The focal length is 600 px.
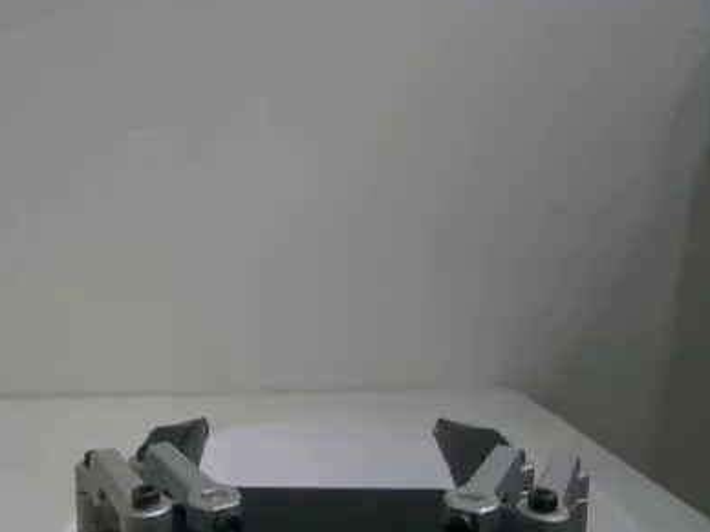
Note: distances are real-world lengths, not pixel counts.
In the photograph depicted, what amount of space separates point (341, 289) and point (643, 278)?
0.348 m

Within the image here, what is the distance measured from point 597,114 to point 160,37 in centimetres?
46.3

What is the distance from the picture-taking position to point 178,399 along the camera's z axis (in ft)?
2.000

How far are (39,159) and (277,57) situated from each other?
257mm

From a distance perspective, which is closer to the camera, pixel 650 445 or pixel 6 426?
pixel 6 426

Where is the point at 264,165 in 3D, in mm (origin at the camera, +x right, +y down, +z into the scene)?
(-94, -102, 610)

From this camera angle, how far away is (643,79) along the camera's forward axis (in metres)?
0.680

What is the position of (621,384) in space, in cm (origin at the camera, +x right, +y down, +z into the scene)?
(30.8, 13.9, 72.5)

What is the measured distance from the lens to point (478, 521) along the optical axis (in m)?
0.138

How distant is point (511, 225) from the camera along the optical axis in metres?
0.673

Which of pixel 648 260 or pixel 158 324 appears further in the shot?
pixel 648 260

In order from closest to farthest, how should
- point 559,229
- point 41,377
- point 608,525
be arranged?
point 608,525 → point 41,377 → point 559,229

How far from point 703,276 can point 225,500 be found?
28.80 inches

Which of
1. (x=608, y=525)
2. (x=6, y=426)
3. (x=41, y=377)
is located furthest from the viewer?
(x=41, y=377)

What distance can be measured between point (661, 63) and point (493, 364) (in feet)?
1.216

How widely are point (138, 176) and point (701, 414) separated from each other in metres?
0.706

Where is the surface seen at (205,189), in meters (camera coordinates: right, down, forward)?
(-0.152, -0.078, 0.601)

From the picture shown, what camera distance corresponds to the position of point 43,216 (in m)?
0.574

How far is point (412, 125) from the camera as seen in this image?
63.7cm

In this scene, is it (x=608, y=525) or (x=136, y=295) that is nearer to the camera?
(x=608, y=525)

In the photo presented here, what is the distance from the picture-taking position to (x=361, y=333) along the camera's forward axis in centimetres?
65.4

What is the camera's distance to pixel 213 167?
0.600 meters

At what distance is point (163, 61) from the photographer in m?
0.579
